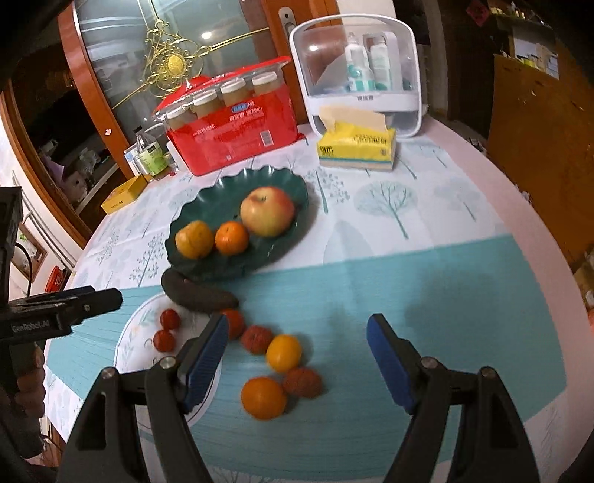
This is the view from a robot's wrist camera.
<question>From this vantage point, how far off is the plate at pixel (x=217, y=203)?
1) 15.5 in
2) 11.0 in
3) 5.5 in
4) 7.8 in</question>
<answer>1</answer>
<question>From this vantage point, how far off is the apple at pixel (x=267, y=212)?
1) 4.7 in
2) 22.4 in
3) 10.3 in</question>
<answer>3</answer>
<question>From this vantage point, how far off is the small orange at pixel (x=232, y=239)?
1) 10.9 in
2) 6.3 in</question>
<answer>1</answer>
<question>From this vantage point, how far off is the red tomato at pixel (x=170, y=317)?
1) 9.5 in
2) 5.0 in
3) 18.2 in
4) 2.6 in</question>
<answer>1</answer>
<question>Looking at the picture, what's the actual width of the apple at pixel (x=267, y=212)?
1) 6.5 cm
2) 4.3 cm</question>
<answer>1</answer>
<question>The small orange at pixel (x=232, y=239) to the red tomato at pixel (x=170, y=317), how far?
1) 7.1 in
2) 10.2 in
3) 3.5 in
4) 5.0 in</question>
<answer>4</answer>
